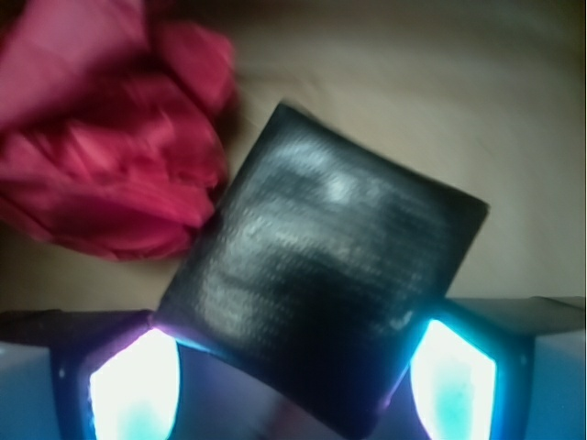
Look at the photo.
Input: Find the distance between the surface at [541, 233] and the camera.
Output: 6.5 centimetres.
